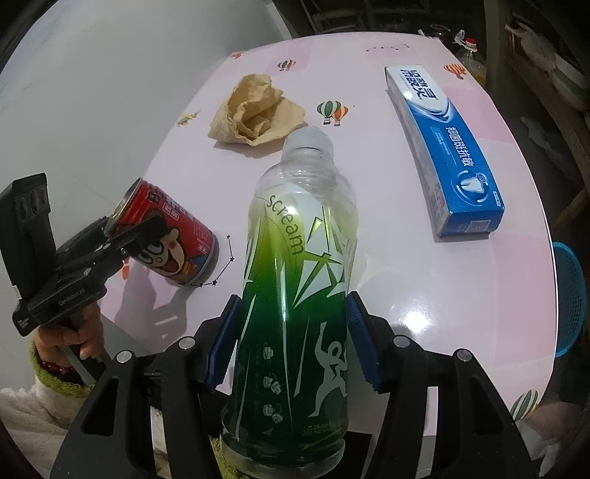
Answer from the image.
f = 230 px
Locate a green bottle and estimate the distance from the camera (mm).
298,294, 100mm
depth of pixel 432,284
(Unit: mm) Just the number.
130
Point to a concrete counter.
Can't see any concrete counter
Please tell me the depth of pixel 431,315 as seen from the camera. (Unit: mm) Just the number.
122
